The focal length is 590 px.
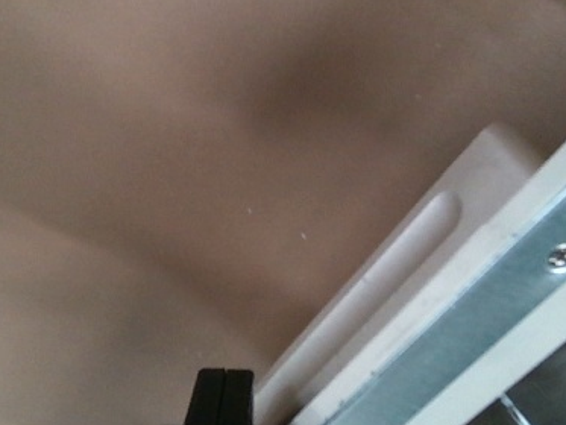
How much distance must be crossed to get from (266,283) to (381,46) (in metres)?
0.097

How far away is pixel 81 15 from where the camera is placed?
0.571 feet

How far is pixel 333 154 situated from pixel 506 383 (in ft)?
0.299

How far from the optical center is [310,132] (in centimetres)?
19.1

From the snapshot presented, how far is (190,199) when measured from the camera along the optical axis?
0.674 ft

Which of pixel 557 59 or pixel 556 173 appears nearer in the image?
pixel 556 173

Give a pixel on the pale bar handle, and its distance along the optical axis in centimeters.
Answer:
(386,281), 16.3 centimeters

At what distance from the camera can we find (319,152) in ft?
0.639

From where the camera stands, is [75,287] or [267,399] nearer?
[267,399]

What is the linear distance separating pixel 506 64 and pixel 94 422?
0.226 meters

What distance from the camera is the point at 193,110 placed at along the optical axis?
18.8cm

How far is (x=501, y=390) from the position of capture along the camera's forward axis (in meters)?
0.134

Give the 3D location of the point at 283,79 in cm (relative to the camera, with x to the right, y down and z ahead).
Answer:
(0.0, -4.2, 18.3)

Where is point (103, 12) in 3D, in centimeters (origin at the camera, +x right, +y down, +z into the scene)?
(-5.4, -6.0, 17.3)

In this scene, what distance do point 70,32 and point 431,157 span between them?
122mm

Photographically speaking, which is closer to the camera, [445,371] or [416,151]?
[445,371]

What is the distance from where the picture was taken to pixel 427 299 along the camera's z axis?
0.414ft

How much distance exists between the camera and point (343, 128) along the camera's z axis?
190 mm
